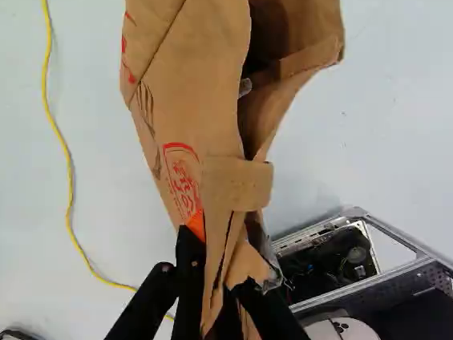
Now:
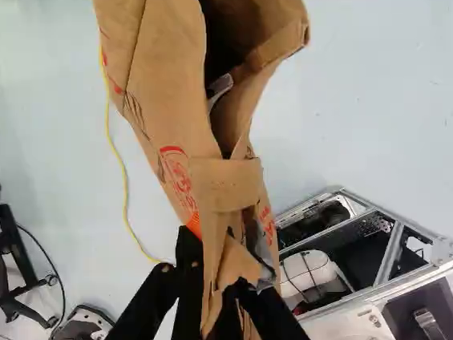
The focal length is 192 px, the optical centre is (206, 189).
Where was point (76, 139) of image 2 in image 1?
out of view
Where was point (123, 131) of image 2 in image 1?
[69, 101]
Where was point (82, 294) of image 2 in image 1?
[12, 316]
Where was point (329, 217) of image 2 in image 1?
[347, 250]
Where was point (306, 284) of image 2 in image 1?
out of view
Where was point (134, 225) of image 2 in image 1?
[81, 236]
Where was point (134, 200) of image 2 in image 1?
[82, 202]
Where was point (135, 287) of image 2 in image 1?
[80, 313]
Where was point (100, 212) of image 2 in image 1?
[33, 215]
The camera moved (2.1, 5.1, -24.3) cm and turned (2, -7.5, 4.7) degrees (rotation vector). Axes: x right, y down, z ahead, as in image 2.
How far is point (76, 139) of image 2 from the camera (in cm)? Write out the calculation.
In image 1: out of view, so can't triangulate
Depth by eye ≈ 99.0 cm
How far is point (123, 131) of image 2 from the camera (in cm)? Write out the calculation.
In image 1: (69, 101)
Lens distortion: small
With the camera's turn undone = (69, 101) rotated by (-2, 7.5, -4.7) degrees = (100, 125)
Shift in x = 100 − 123 = -23 px
Pixels from centre = 100 − 206 = -106 px
Depth = (focal length × move right − pixels from centre × move ahead) ÷ shift = (192 × 2.1 − (-106) × (-24.3)) ÷ (-23) = (403.2 − 2575.8) ÷ (-23) = -2172.6 ÷ (-23) = 94.5 cm
